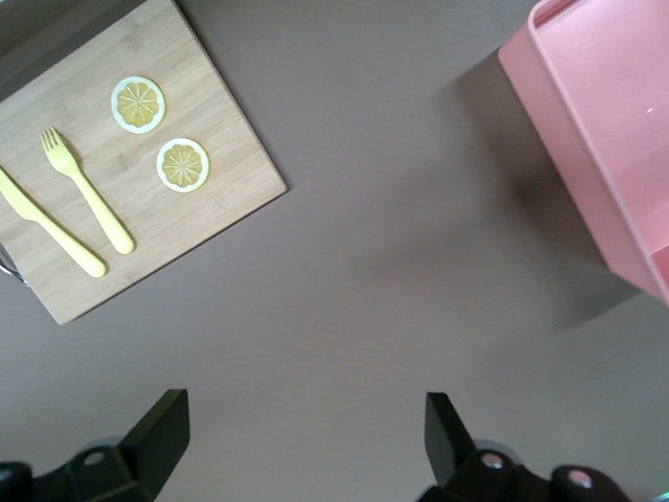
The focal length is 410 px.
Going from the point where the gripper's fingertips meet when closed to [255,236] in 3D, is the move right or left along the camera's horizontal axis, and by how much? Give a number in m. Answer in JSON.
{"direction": "left", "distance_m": 0.086}

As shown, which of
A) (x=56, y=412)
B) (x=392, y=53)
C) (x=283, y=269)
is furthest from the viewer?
(x=56, y=412)

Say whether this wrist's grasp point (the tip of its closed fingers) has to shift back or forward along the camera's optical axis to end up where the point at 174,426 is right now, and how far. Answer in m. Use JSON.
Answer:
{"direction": "back", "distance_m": 0.027}

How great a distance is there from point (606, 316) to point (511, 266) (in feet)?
0.46

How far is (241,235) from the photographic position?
0.48 m

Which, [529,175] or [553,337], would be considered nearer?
[529,175]

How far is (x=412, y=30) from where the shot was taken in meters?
0.43

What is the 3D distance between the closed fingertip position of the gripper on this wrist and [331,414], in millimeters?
395

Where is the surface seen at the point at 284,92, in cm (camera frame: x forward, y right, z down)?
(44.8, -5.8, -17.8)

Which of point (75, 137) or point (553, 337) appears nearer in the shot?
point (75, 137)

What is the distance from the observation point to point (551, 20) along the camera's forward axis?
0.43m

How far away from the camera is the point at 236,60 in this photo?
1.451ft

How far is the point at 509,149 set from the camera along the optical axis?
456 millimetres

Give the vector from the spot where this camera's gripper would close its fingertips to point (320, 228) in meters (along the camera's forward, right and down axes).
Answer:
(0.315, -0.009, -0.088)

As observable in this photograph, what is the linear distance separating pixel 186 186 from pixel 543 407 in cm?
52.2

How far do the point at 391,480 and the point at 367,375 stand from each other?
160 mm

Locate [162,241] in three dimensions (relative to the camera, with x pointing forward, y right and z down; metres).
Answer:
(0.471, -0.203, -0.014)

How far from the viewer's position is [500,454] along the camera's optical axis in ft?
0.35

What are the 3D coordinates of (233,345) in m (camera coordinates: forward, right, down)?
(0.511, -0.131, 0.117)

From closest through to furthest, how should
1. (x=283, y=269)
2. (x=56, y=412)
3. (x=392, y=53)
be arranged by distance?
(x=392, y=53) < (x=283, y=269) < (x=56, y=412)

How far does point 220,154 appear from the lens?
1.474 feet

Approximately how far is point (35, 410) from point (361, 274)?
46.9 centimetres

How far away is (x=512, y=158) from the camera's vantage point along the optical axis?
458 millimetres

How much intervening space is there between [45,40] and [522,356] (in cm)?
66.6

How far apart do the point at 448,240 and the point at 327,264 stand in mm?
147

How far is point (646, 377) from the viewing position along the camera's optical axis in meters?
0.51
